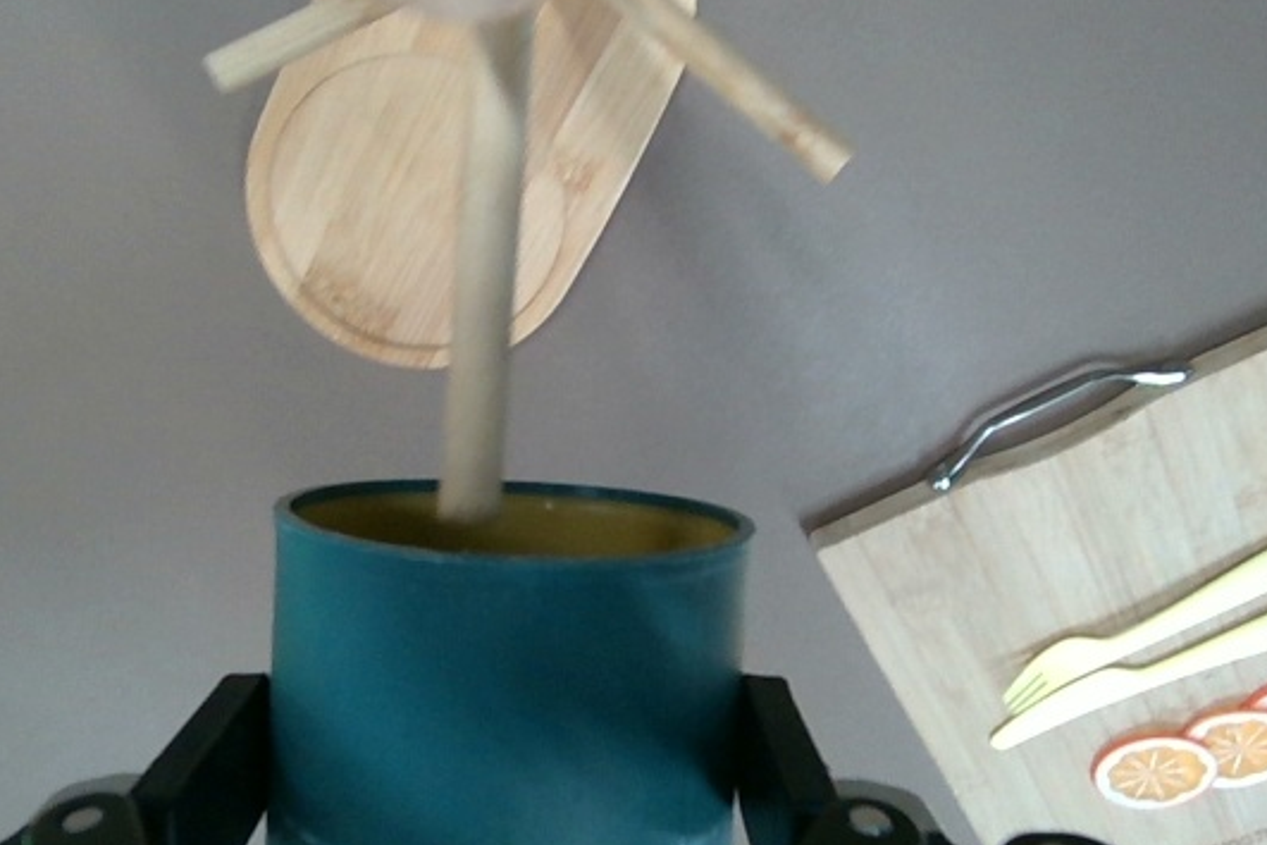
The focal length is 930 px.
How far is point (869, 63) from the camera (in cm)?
35.2
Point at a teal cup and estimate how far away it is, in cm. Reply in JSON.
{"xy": [502, 693], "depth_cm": 10.9}
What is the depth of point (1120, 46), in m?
0.347
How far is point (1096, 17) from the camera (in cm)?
34.3
